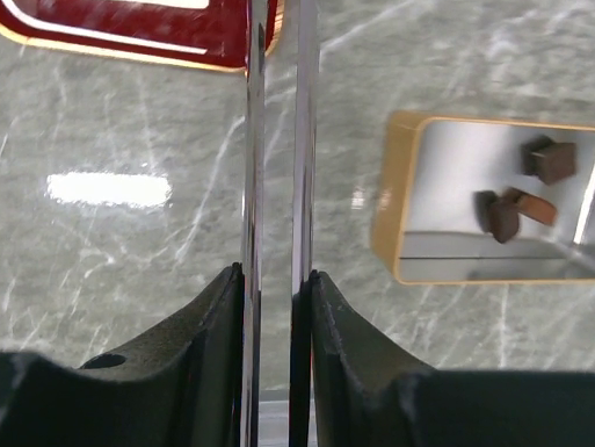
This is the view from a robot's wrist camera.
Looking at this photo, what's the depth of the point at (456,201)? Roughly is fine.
36 cm
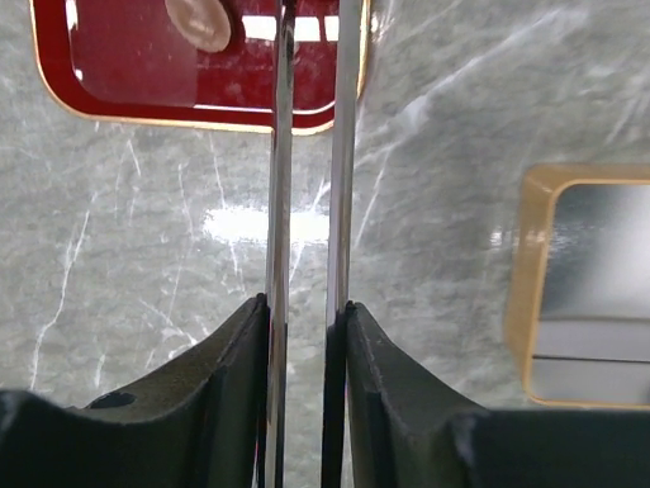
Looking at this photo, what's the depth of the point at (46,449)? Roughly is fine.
4 cm
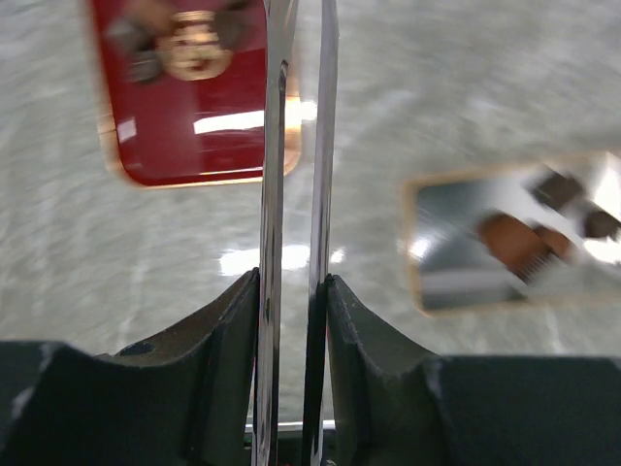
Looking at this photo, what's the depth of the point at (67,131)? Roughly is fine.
36 cm
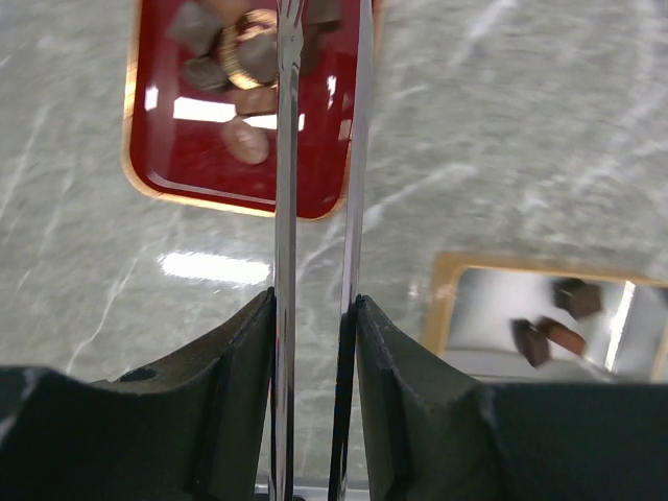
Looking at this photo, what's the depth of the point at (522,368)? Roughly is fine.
38 cm
